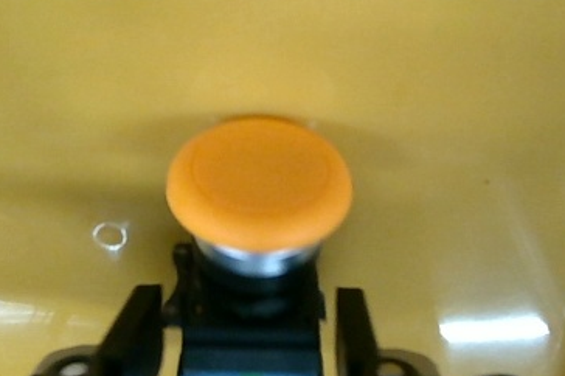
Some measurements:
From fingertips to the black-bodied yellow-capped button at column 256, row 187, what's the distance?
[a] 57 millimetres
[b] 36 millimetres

[a]

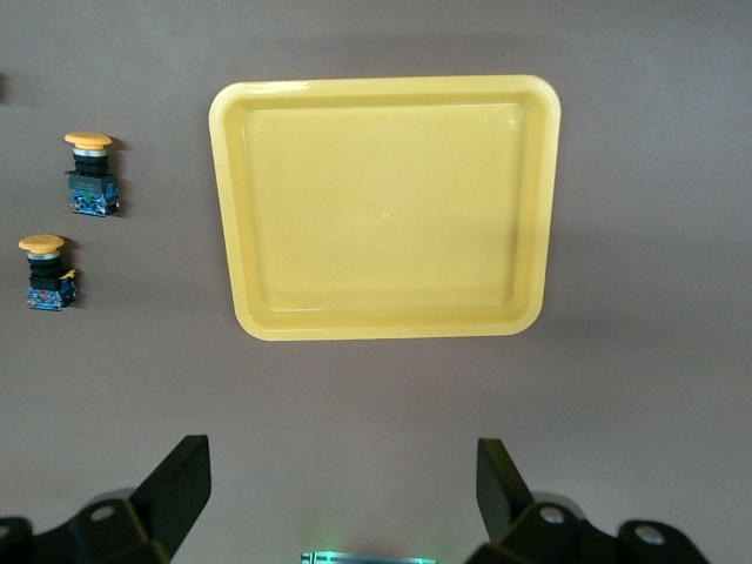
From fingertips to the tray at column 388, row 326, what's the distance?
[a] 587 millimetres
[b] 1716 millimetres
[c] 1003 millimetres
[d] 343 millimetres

[d]

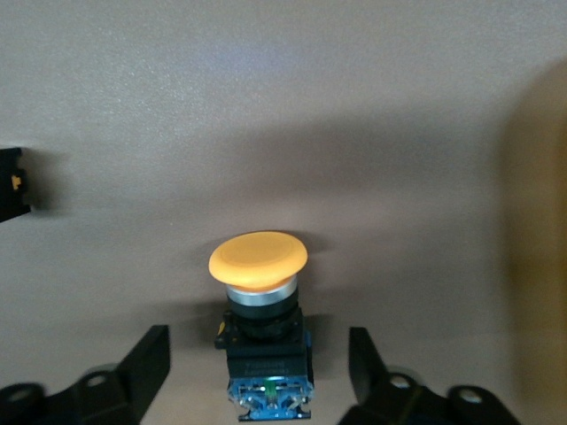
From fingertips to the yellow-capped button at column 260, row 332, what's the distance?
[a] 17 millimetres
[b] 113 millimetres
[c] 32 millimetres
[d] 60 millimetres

[c]

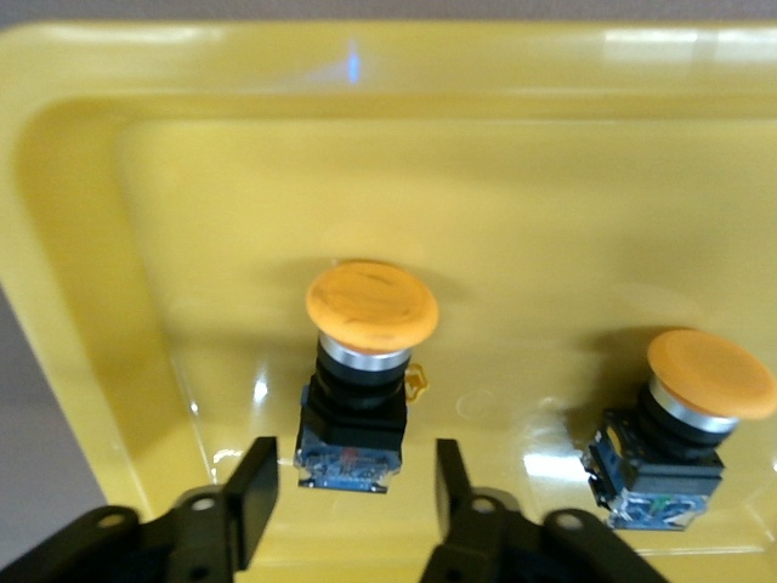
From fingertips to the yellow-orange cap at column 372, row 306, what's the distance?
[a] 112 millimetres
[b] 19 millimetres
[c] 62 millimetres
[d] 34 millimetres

[c]

